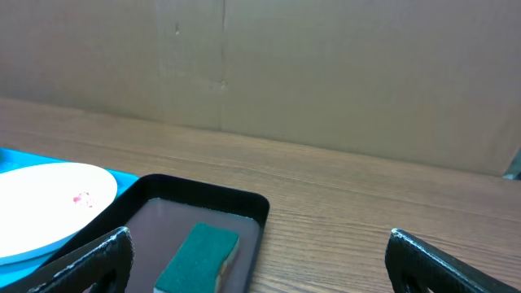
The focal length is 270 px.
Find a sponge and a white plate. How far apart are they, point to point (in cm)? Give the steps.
Sponge: pixel (192, 273), depth ≈ 25.5 cm
White plate: pixel (57, 194), depth ≈ 37.3 cm
Difference in the image plane ≈ 22.9 cm
Depth difference = 37.3 − 25.5 = 11.8 cm
Straight-line distance = √(difference in the image plane² + depth difference²) = √(22.9² + 11.8²) = 25.8 cm
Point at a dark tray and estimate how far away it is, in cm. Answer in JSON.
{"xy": [167, 203], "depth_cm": 38.3}
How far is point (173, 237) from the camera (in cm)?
32.9
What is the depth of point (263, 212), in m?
0.355
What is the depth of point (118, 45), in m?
0.603
